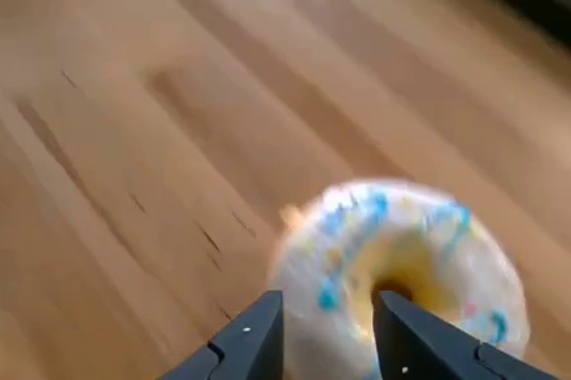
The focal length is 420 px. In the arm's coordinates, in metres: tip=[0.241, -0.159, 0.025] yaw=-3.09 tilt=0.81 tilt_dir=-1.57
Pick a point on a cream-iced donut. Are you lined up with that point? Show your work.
Cream-iced donut: at (418, 280)
Going straight down, the gripper lands at: (330, 316)
Error right in the image ~ 0.029 m
Error up in the image ~ 0.014 m
Image right, in the arm's axes = (cos(yaw), sin(yaw)) = (cos(-3.09), sin(-3.09)) = (-0.999, -0.052)
Image up, in the arm's axes = (-sin(yaw), cos(yaw)) = (0.052, -0.999)
Move = error right * image right + error up * image up = 0.029 * (-0.999, -0.052) + 0.014 * (0.052, -0.999) = (-0.028, -0.015) m
New position = tip + move = (0.241, -0.159) + (-0.028, -0.015) = (0.213, -0.174) m
Length of the move = sqrt((-0.028)**2 + (-0.015)**2) = 0.032 m
Lined up (within 0.02 m)? 0.032 >= 0.02, so no
